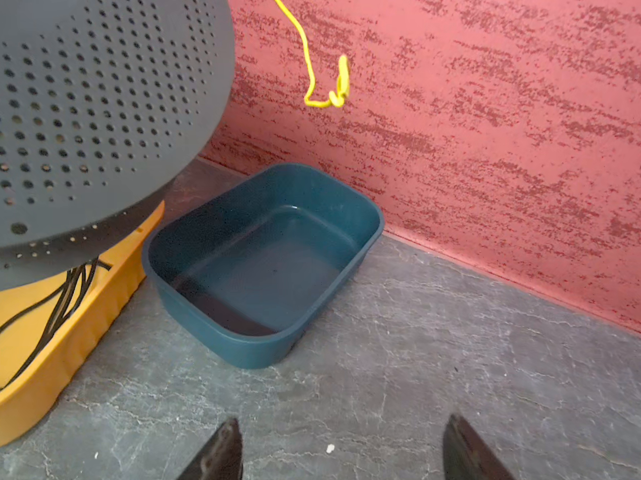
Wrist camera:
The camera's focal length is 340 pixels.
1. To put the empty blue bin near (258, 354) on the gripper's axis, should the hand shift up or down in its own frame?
It's down.
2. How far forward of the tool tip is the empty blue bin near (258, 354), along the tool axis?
The empty blue bin near (258, 354): 15 centimetres.
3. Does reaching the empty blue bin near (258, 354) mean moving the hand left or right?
Left, I think.
